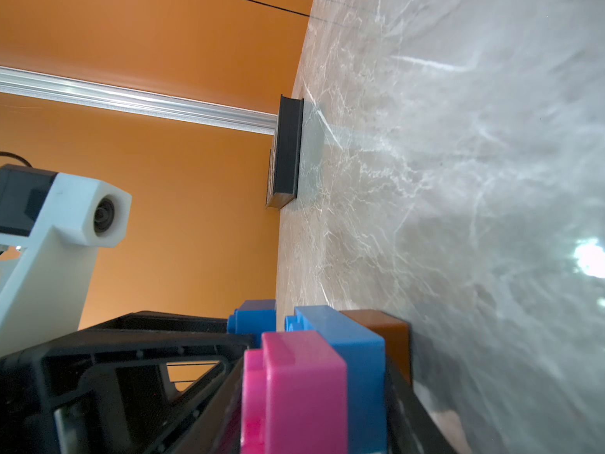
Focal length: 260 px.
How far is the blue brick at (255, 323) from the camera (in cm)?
13.8
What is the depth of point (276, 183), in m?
0.43
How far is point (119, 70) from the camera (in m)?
0.63
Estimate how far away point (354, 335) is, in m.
0.09
